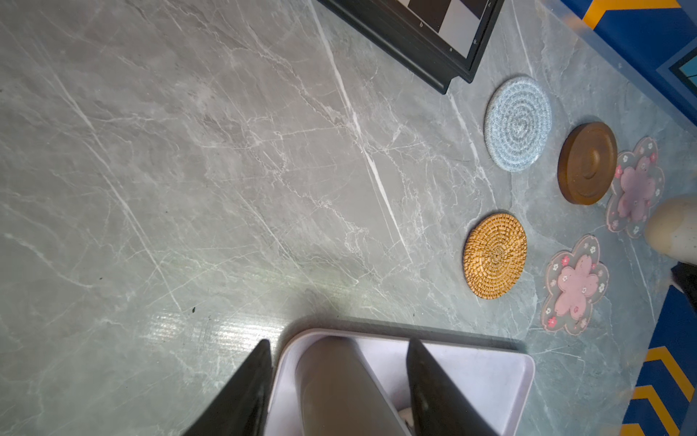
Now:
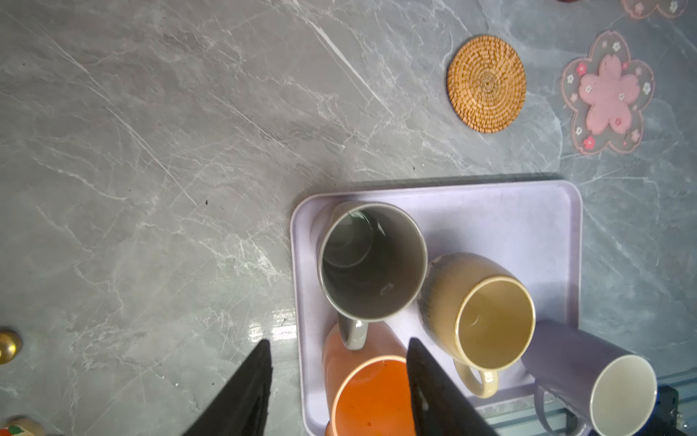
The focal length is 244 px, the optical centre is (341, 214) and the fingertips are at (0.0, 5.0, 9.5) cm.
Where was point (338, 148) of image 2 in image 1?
[352, 282]
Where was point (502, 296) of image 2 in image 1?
out of view
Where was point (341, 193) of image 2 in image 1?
[342, 335]
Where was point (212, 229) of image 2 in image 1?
[191, 339]
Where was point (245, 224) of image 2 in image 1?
[231, 341]
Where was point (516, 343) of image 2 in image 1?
out of view
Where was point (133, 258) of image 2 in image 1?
[77, 357]
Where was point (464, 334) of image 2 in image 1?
out of view
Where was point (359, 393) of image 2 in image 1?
out of view
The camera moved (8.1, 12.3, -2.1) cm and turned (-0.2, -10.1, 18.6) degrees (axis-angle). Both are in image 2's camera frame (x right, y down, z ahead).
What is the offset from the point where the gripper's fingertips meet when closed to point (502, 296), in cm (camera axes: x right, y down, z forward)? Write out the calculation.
Match in image 1: out of view, so can't triangulate
Depth by eye: about 24.6 cm
Right of the camera: about 16.3 cm
Down from the camera: about 7.7 cm
From the fingertips = (right, down, depth) - fingertips = (16.3, 7.7, 24.6) - (0.0, 5.0, 9.5) = (16.3, 2.7, 15.1) cm
Between the fingers? no
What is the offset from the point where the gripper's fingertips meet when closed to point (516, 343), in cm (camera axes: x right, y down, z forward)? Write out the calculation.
Match in image 1: out of view, so can't triangulate
Depth by eye: about 23.5 cm
Right of the camera: about 17.0 cm
Down from the camera: about 11.7 cm
From the fingertips = (right, down, depth) - fingertips = (17.0, 11.7, 23.5) - (0.0, 5.0, 9.5) = (17.0, 6.7, 14.0) cm
Between the fingers? no
